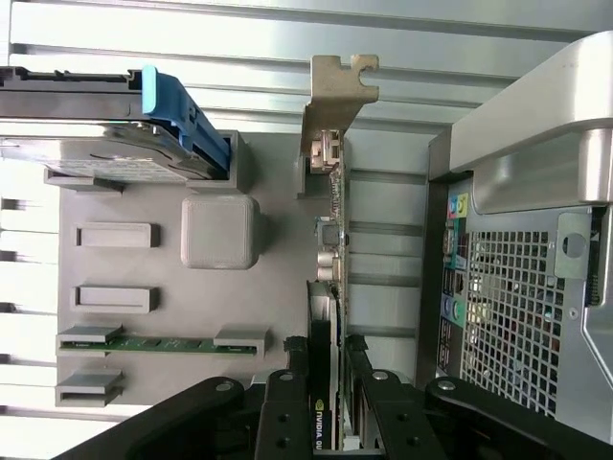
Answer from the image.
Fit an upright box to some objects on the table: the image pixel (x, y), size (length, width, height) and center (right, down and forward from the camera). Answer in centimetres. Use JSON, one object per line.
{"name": "gray plastic holder", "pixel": [86, 387], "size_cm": [3.7, 1.9, 2.3], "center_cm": [-15.5, 11.3, 26.9]}
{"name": "gray plastic holder", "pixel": [89, 333], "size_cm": [3.6, 1.7, 2.6], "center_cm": [-15.6, 7.9, 26.9]}
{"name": "gray plastic holder", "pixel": [237, 335], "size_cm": [3.7, 1.5, 2.1], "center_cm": [-4.6, 7.8, 27.1]}

